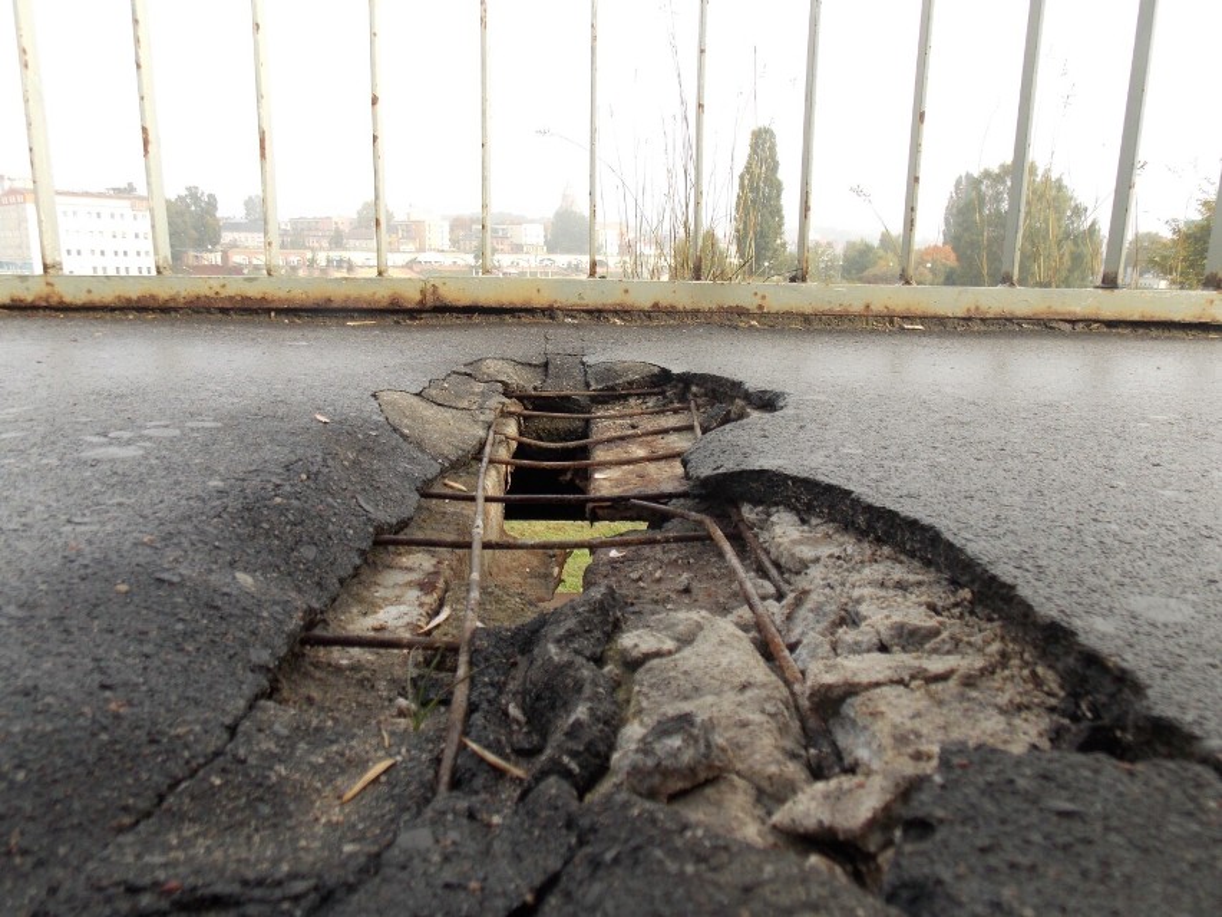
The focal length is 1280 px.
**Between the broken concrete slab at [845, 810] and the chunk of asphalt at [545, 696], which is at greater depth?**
the chunk of asphalt

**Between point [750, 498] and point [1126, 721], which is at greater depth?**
point [750, 498]

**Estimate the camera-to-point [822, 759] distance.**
approximately 0.456 meters

